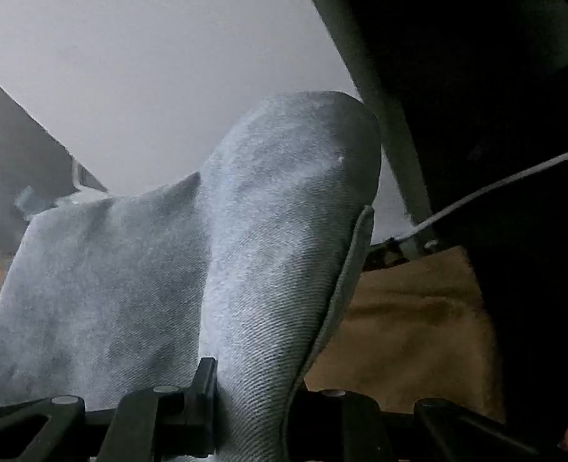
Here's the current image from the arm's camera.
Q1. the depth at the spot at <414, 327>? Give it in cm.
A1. 34.9

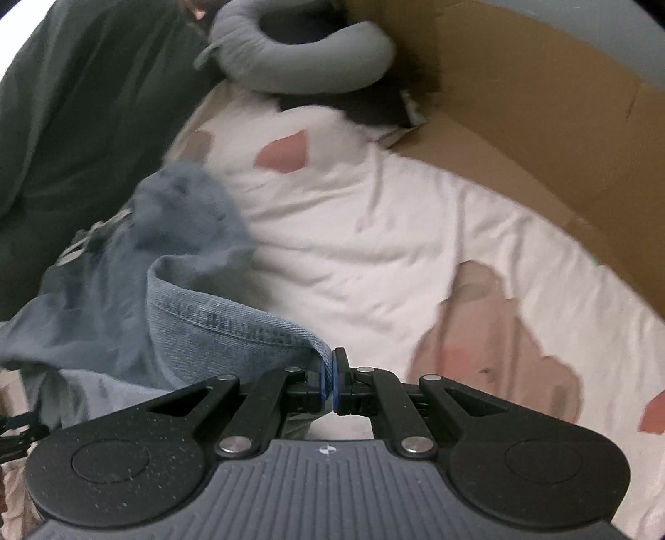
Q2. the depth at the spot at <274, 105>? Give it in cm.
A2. 38.3

